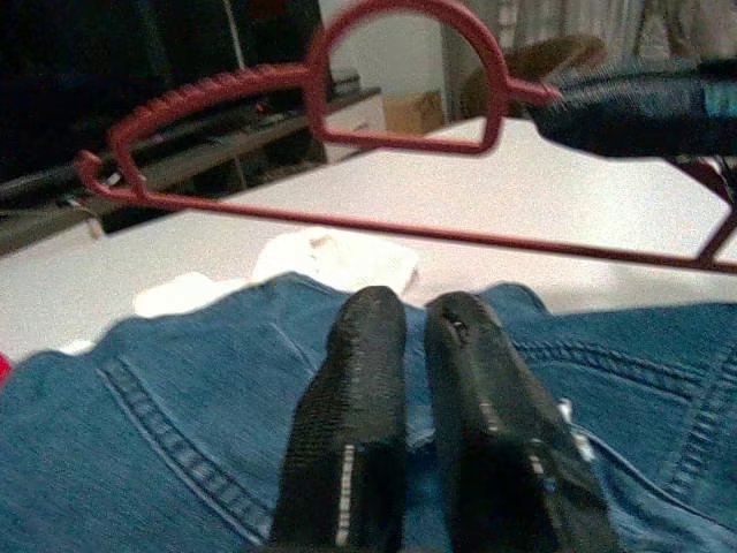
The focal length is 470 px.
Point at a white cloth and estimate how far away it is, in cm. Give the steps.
Location: (349, 262)
Edge pixels: (260, 252), (416, 266)
Apparent span = sqrt((416 - 260)**2 + (266 - 252)**2) = 157 px
True span ~ 13.3 cm
Distance = focal length * true span / apparent span = 470 * 13.3 / 157 = 39.8 cm
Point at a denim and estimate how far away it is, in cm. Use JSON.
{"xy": [144, 442], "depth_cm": 16.0}
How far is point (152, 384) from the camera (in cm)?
17.9
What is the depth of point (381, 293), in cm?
9.2
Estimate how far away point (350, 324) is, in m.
0.078
